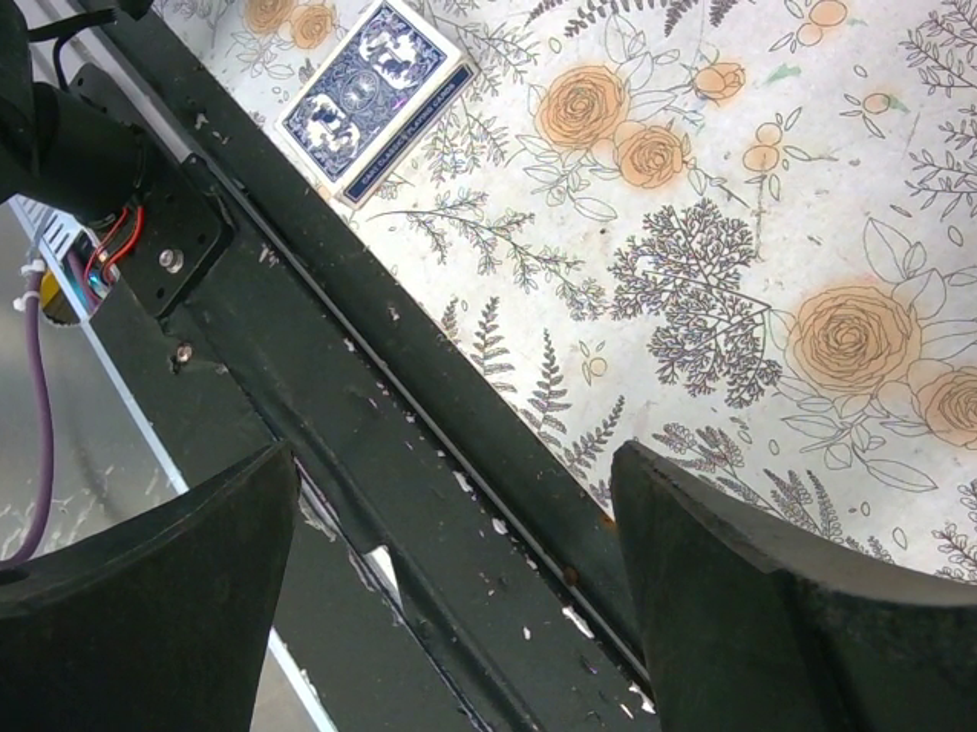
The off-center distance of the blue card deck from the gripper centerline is 2.9 centimeters left.
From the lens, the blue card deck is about 31.4 centimeters away.
